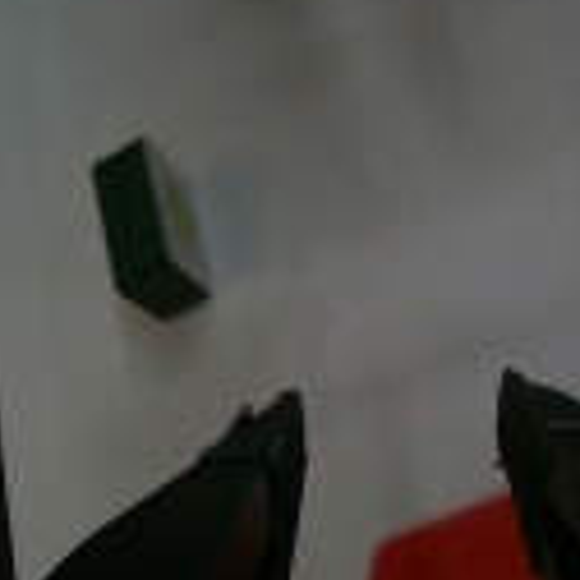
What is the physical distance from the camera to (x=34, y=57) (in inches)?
12.34

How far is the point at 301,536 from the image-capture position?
24.3 cm

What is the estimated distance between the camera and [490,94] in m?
0.25

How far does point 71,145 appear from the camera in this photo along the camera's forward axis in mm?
300

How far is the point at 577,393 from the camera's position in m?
0.23

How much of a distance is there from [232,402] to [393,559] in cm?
7.1

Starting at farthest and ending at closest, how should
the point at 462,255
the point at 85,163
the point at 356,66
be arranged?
the point at 85,163
the point at 356,66
the point at 462,255

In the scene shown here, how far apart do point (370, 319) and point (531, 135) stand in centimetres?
7.4

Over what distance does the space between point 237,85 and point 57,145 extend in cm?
7.7

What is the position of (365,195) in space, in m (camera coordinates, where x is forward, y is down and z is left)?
(0.259, -0.025, -0.028)

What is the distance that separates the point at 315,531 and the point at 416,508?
0.04m

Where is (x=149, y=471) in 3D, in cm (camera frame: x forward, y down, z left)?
(26.5, 4.9, 5.0)

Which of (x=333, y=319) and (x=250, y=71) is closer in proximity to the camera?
(x=333, y=319)

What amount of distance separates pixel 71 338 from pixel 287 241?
0.09 meters

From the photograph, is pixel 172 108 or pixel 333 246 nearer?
pixel 333 246

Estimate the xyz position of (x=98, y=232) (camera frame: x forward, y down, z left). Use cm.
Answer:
(28.9, -1.6, 7.3)

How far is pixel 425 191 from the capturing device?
253 mm

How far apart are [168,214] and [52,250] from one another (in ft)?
0.21

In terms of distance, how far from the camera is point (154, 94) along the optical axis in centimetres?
29.3

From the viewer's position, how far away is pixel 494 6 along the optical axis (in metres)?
0.26

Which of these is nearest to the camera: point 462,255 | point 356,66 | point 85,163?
point 462,255

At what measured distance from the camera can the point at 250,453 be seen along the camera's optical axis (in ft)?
0.37
